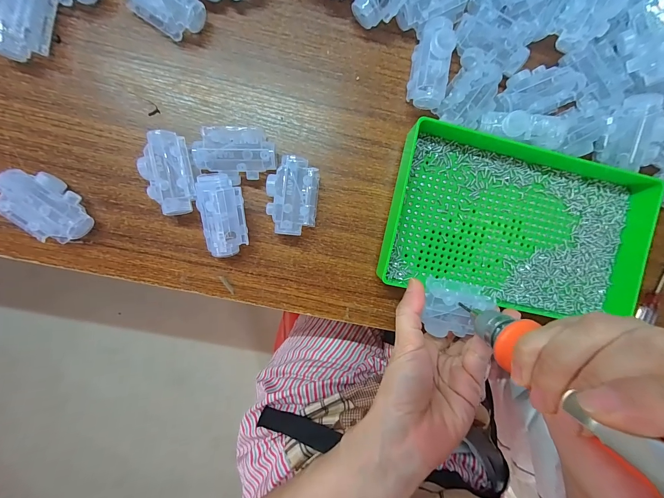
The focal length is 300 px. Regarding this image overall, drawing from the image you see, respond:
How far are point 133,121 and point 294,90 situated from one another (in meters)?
0.148

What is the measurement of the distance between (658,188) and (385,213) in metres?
0.251

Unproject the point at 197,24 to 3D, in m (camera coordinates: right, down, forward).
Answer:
(-0.119, -0.198, 0.263)

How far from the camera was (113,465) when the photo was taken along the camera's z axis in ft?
3.251

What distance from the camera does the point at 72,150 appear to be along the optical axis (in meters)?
0.266

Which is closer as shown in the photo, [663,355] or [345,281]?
[663,355]

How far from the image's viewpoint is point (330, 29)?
280 millimetres

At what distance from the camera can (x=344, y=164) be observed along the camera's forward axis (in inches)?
11.42

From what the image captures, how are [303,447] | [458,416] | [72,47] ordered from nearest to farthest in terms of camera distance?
1. [458,416]
2. [72,47]
3. [303,447]

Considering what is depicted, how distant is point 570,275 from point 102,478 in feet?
4.585

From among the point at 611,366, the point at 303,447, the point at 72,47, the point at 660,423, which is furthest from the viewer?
the point at 303,447

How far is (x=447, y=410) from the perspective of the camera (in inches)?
8.29

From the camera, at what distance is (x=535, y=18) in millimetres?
267

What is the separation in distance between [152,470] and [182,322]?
538mm

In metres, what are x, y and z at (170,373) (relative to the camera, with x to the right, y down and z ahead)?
(-0.588, 0.454, 1.079)

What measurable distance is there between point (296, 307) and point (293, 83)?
215 mm

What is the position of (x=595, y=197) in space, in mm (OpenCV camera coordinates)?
(264, -52, 297)

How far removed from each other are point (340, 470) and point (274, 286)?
0.516 feet

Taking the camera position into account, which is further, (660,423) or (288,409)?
(288,409)

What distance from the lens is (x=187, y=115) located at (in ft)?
0.889

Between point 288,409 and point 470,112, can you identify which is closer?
point 470,112

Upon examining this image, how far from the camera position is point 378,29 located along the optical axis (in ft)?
0.932

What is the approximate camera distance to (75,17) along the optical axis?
0.259 meters
